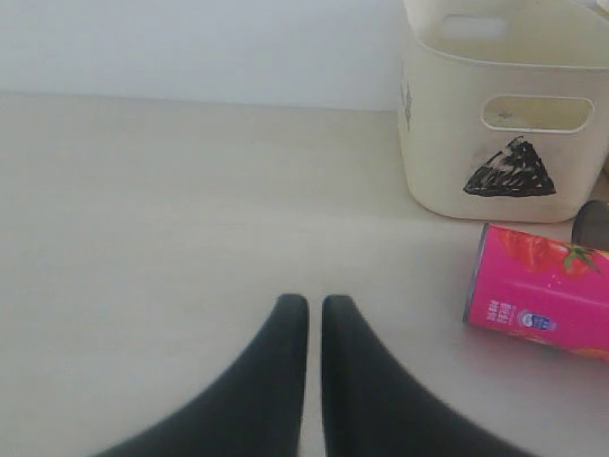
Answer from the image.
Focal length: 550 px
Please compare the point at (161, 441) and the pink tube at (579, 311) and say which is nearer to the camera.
the point at (161, 441)
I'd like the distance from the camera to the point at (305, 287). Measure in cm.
40.4 centimetres
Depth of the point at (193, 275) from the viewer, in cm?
41.3 centimetres
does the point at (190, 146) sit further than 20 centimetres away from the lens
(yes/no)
yes
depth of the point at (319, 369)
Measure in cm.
11.3 centimetres
